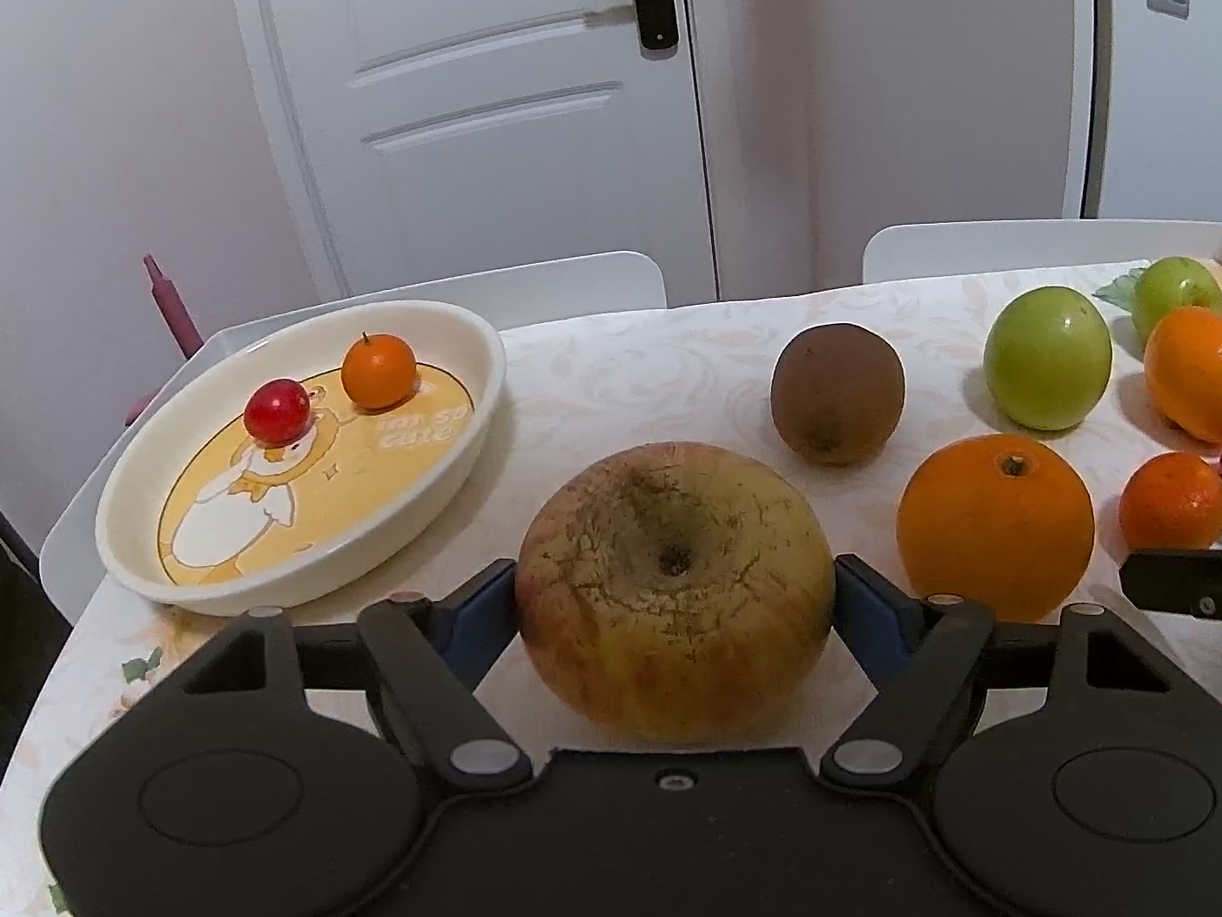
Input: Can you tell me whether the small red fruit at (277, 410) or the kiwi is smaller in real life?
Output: The small red fruit.
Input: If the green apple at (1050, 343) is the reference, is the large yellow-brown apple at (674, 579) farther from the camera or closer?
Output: Closer.
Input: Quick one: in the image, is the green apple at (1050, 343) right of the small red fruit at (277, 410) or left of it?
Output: Right.
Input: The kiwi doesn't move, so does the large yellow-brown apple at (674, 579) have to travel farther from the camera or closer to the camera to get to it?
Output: Farther.
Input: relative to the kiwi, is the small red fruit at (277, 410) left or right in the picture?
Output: Left.
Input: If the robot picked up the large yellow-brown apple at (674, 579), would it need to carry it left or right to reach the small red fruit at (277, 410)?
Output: Left.
